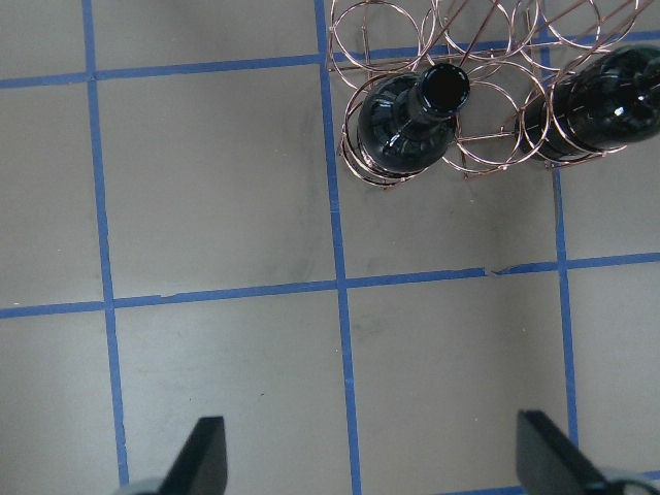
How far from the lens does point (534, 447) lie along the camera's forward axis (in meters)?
0.132

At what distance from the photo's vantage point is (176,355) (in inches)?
19.74

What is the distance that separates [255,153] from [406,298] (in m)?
0.222

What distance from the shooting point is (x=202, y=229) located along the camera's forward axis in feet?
1.641

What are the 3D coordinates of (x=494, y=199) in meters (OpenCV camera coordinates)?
(0.169, -0.048, 0.508)

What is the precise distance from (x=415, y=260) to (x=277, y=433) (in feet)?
0.770

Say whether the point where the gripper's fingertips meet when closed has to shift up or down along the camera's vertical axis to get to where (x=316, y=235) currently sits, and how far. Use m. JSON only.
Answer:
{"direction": "up", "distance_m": 0.069}

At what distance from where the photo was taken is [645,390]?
51.6cm

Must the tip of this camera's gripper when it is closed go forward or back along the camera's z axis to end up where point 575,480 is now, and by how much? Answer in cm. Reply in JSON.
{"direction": "back", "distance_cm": 5.0}

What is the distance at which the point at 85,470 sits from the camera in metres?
0.500

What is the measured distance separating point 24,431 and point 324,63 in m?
0.500

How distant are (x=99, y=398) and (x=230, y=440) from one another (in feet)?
0.474

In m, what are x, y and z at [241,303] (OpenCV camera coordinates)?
(-0.099, 0.063, 0.503)

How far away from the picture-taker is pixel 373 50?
1.646ft

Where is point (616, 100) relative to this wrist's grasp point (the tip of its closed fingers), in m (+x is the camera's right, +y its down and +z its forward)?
(0.193, -0.165, 0.185)

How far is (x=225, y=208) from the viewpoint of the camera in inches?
19.71

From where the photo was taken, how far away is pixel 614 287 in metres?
0.513

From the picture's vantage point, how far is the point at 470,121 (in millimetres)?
506

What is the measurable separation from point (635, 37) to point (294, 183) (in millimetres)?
401

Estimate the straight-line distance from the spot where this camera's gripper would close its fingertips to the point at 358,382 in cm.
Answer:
35.8

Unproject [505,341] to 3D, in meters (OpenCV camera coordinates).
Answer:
(0.182, 0.105, 0.511)

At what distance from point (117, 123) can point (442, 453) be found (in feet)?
1.609
